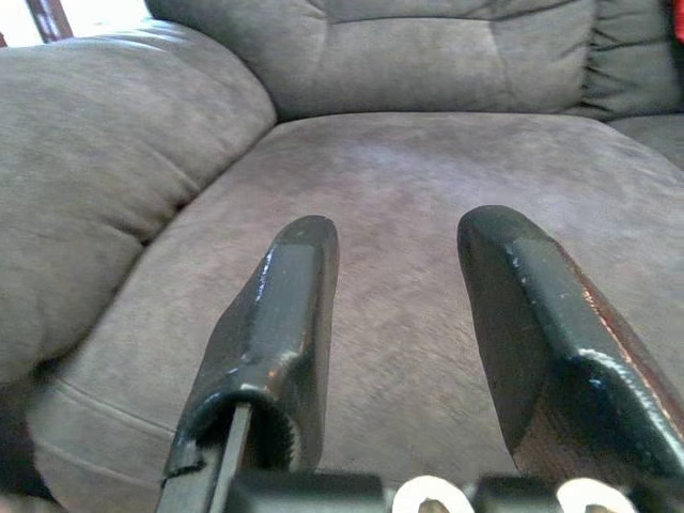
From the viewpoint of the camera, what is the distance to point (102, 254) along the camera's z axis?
0.309 metres

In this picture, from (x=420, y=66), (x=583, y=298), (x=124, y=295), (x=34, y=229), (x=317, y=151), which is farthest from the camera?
(x=420, y=66)

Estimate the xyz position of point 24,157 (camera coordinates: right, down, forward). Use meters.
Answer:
(-0.215, -0.059, 0.294)

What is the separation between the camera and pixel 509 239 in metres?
0.073

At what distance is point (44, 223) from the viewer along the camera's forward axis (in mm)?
280

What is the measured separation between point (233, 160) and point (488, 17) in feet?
1.312

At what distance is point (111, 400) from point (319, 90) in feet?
1.620

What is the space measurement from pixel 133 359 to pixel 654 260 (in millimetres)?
359

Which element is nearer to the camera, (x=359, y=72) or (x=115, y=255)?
(x=115, y=255)

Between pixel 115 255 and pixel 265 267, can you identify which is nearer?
pixel 265 267

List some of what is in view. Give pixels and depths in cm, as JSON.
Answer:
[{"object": "seat cushion", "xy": [428, 172], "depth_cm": 39.8}]

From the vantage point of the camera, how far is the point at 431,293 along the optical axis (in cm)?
28.4

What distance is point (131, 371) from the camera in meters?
0.278

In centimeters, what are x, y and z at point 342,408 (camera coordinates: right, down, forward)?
(0.1, 9.6, 25.3)

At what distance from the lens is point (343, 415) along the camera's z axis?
25.2 centimetres

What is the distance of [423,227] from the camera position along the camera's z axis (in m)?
0.330

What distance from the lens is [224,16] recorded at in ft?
2.005

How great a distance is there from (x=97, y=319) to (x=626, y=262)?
36.9cm
